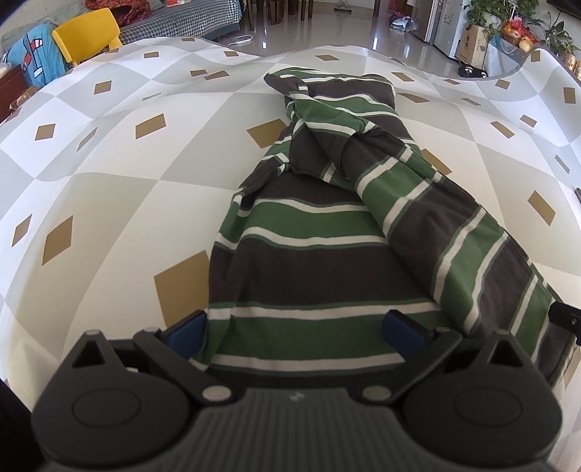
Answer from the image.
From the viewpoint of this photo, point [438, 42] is 175.6 cm away.
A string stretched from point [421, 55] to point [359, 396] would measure 261.1 cm.
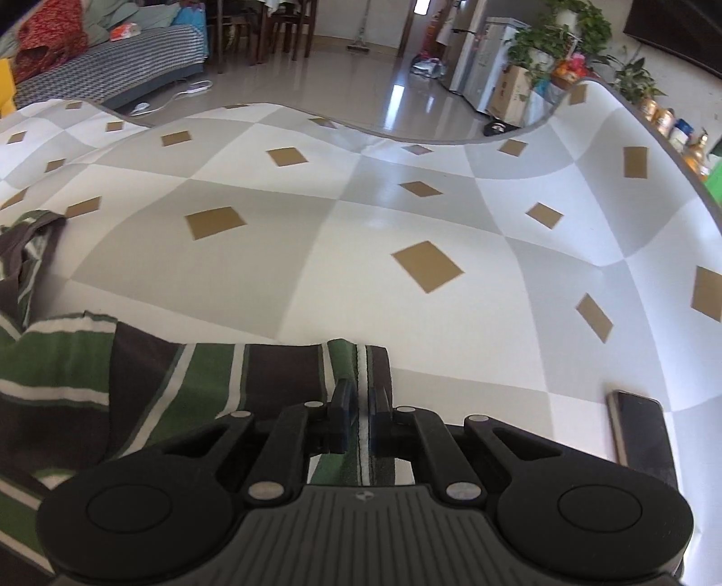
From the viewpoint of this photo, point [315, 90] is 160.8 cm away.
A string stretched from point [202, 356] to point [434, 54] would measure 393.0 cm.
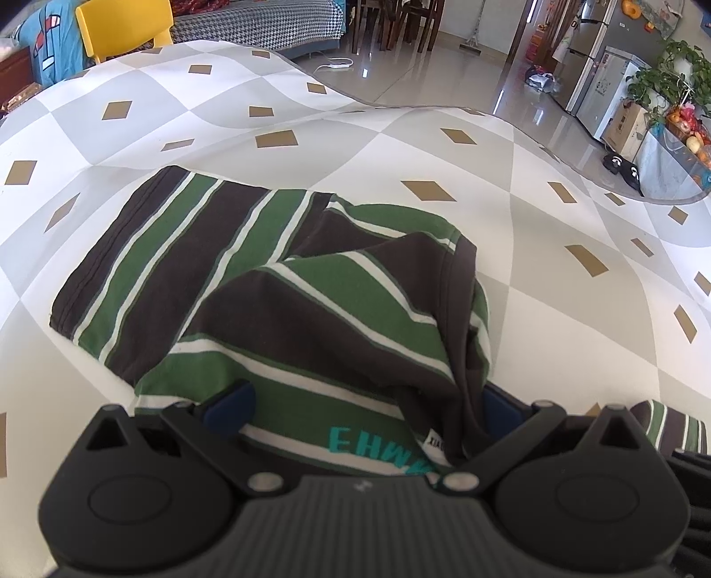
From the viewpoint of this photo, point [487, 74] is 220.1 cm away.
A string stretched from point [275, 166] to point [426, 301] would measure 20.1 cm.
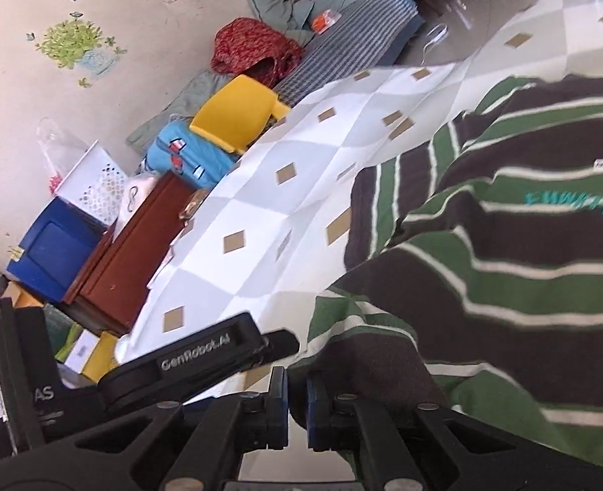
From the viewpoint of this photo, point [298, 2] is 201.0 cm away.
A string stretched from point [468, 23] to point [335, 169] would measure 145.2 cm.
